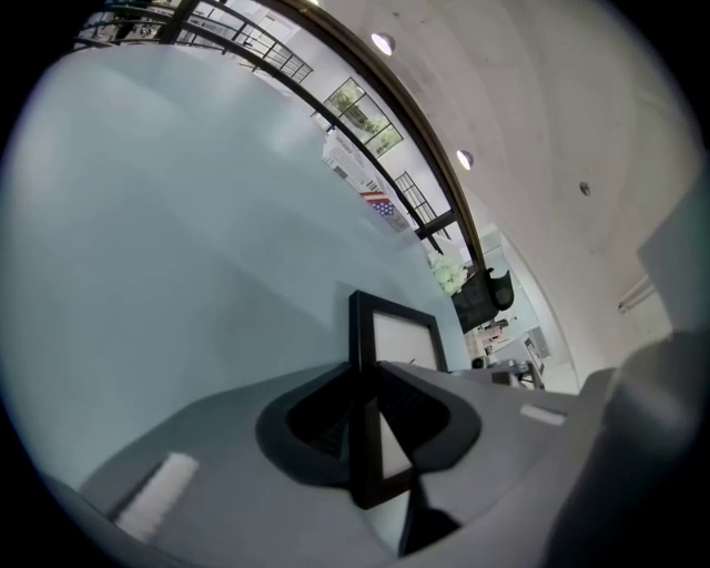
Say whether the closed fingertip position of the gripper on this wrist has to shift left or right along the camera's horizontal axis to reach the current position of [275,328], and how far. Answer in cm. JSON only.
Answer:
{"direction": "left", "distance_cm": 5.3}

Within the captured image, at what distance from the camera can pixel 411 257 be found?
0.389 m

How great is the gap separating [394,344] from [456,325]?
54.1 centimetres

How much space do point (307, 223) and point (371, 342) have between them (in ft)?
0.388

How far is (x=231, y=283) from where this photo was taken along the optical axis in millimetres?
76

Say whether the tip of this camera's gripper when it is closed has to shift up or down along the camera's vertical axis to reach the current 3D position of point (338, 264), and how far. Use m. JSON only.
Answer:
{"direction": "up", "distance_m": 0.068}

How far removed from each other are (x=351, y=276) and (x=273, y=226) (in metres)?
0.084

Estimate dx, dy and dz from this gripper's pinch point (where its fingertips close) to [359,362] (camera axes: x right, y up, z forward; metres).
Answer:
(-0.005, -0.006, 0.003)

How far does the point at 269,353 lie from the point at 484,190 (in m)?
5.379

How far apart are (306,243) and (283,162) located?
11.2cm

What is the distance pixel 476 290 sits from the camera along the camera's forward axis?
95.9 centimetres

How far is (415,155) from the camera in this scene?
5073 mm

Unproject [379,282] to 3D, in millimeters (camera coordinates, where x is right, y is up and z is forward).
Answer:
(30, -3, 208)

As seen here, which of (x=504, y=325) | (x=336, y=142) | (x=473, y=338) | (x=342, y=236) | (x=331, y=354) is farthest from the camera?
(x=504, y=325)

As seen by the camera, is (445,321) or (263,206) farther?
(445,321)

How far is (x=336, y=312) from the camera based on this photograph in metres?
0.128

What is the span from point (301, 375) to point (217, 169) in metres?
0.154

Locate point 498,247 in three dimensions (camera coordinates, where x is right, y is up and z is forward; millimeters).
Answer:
(4430, 1008, 4231)

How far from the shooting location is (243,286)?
8.1 centimetres

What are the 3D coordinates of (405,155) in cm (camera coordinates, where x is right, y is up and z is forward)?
(179.4, 454.7, 514.2)

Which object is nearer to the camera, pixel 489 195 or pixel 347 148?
pixel 347 148

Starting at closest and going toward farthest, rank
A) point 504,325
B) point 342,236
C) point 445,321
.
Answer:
point 342,236, point 445,321, point 504,325

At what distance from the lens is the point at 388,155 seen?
17.005ft

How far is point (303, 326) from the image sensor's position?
0.329 feet

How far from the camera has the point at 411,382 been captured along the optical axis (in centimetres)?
7.2

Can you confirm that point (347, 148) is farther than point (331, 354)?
Yes

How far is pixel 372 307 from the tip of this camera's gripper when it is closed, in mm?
44
